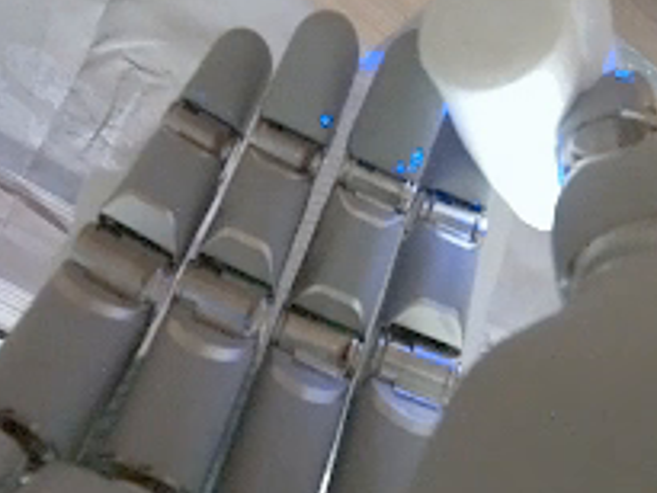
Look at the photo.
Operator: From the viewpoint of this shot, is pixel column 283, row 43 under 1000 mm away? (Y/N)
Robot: Y
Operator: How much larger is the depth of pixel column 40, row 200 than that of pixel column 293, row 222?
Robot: about 367 mm
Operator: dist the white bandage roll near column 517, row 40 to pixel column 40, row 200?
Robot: about 443 mm
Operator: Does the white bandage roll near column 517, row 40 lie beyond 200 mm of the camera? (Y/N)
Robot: N
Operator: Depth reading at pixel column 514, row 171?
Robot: about 124 mm
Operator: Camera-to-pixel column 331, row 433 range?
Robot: about 110 mm
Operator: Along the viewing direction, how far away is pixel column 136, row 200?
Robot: about 110 mm
